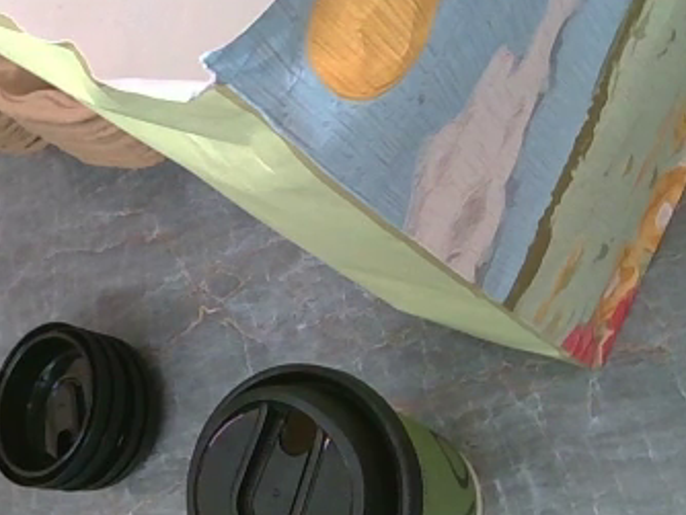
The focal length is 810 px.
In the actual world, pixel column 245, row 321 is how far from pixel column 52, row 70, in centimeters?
About 28.0 centimeters.
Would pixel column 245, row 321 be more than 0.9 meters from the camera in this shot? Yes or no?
No.
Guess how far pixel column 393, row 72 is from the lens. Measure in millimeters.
About 155 millimeters.
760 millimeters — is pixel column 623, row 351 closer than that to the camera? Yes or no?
Yes.
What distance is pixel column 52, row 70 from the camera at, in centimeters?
About 16.5 centimeters.
